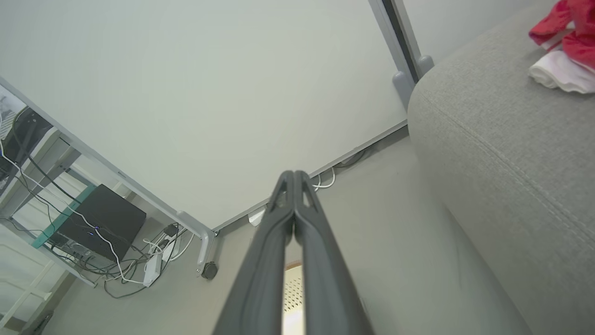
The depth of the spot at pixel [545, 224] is 17 cm.
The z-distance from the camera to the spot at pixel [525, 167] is 20 cm.
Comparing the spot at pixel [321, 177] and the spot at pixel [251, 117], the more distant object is the spot at pixel [321, 177].
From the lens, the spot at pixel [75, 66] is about 60 cm away.
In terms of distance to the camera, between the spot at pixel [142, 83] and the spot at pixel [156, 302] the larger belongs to the spot at pixel [156, 302].
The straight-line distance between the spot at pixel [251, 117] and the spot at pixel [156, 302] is 98 cm.
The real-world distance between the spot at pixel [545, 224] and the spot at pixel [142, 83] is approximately 84 cm.
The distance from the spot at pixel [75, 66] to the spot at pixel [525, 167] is 96 cm.
